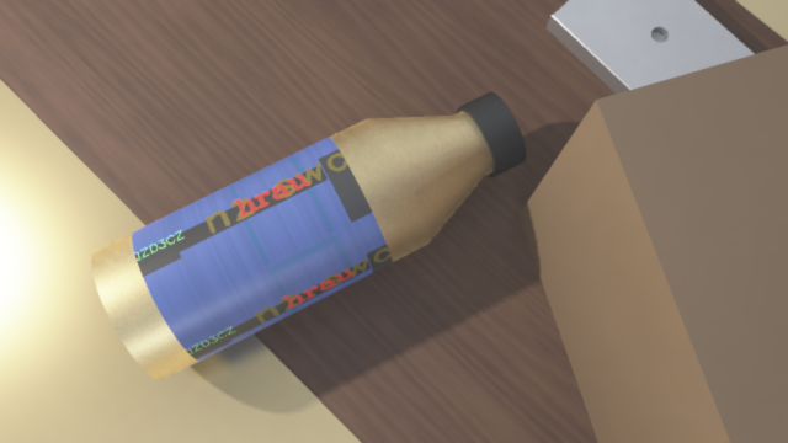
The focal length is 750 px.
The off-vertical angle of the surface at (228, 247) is 87°.
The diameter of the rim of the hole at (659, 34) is 0.7 centimetres.
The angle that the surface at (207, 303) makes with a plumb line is 58°.
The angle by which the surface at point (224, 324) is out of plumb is 34°.
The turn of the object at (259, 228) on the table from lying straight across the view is 27°.
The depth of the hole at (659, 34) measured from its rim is 0.5 centimetres.
